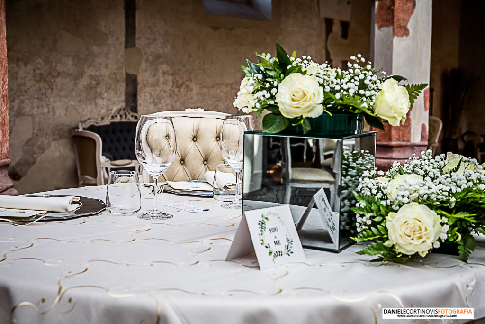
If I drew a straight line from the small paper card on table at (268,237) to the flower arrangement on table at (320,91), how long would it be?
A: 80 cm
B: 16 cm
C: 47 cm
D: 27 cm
D
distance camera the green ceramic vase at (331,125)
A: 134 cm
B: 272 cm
A
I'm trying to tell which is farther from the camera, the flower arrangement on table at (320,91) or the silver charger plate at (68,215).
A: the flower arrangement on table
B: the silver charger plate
B
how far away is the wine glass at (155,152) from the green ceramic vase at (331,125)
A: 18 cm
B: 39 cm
B
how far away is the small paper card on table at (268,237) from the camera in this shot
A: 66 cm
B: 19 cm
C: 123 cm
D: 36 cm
C
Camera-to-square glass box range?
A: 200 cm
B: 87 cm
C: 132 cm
C
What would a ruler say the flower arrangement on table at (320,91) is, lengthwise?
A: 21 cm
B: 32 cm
B
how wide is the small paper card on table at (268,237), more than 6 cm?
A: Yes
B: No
A
